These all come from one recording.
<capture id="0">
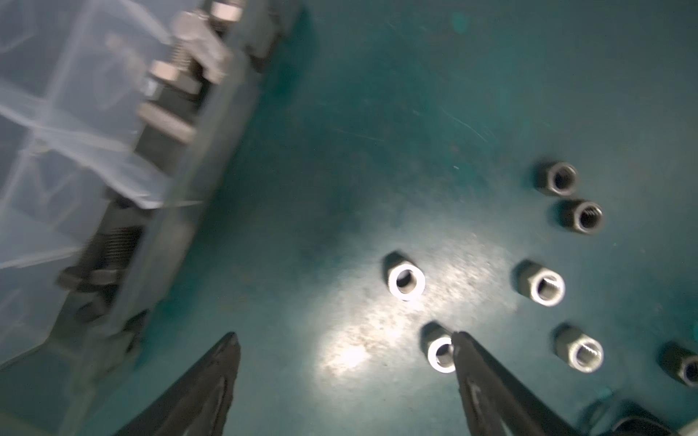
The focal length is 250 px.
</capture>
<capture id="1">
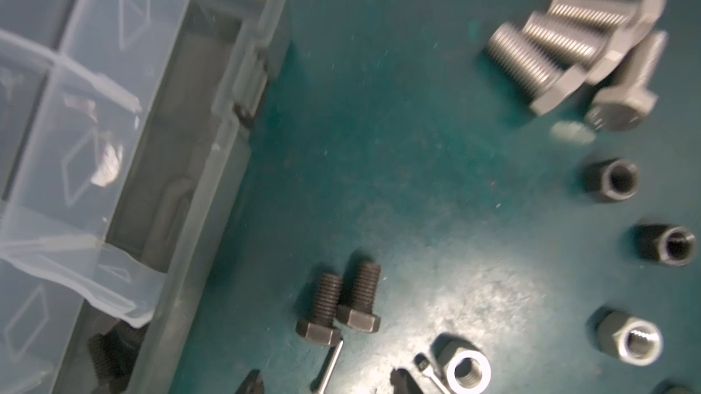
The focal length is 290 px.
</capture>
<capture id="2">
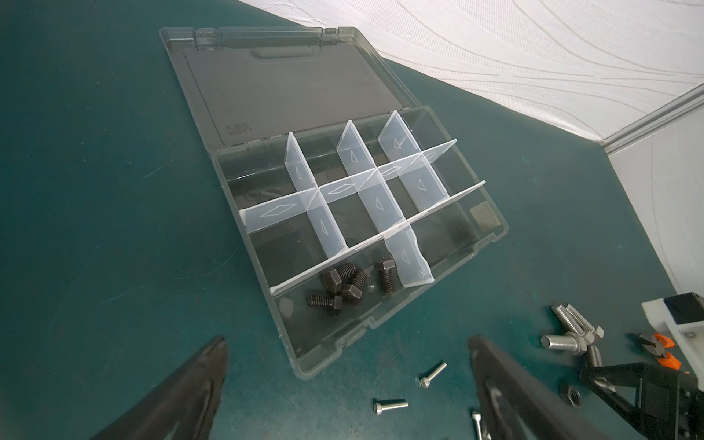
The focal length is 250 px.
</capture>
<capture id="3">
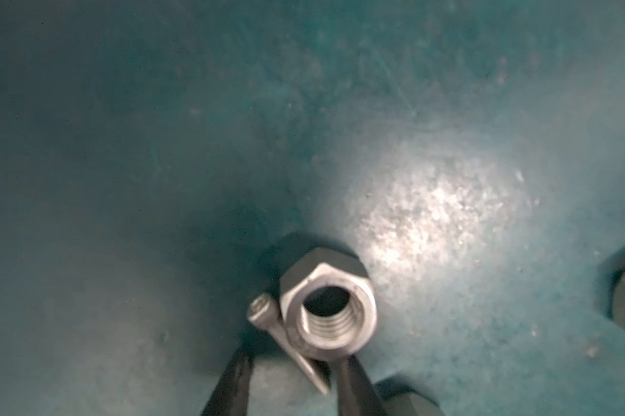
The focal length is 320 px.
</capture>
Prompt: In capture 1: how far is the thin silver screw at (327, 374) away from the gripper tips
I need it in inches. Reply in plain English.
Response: 2.9 inches in a straight line.

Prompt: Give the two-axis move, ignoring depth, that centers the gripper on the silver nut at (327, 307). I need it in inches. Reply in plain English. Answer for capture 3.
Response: Approximately 0.4 inches right and 0.7 inches up.

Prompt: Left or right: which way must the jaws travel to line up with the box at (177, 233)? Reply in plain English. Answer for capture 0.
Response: I'm going with left.

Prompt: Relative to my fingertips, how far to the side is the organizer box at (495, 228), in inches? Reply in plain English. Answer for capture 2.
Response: That's 7.6 inches right.

